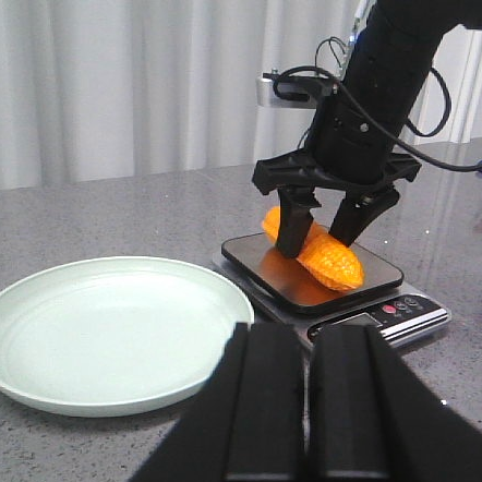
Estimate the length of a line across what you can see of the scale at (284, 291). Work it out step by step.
True span ~ 18.4 cm
Edges: (239, 286), (445, 308)
Span in the image = sqrt((445 - 239)**2 + (308 - 286)**2) = 207 px
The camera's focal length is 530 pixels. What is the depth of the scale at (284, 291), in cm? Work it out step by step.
Distance from the camera = focal length * true span / span in the image = 530 * 18.4 / 207 = 47.1 cm
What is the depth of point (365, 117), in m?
0.380
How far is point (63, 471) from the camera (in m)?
0.302
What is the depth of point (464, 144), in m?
1.203
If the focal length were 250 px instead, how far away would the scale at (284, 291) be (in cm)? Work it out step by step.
Distance from the camera = focal length * true span / span in the image = 250 * 18.4 / 207 = 22.2 cm
